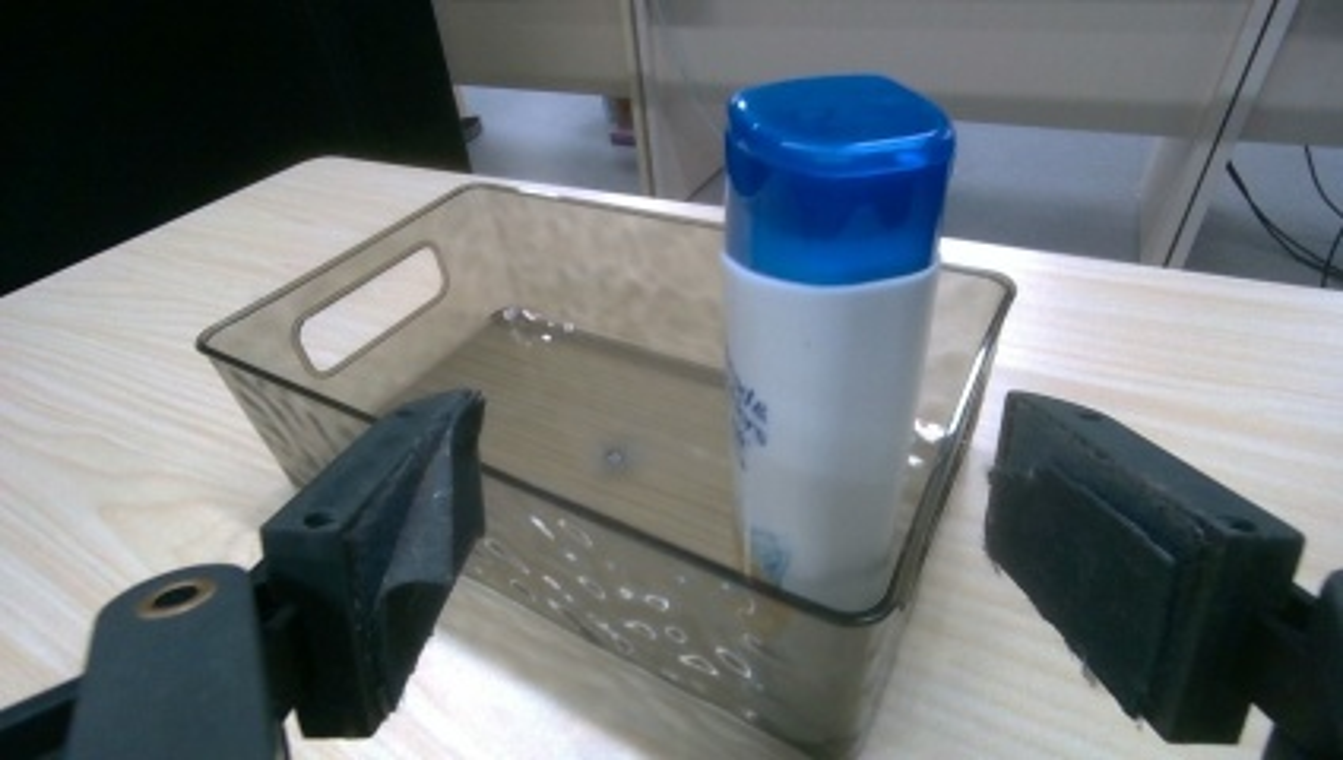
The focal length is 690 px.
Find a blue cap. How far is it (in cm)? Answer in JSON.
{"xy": [840, 140], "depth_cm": 9.9}
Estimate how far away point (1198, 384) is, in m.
0.301
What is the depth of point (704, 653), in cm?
18.8
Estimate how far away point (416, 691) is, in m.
0.222
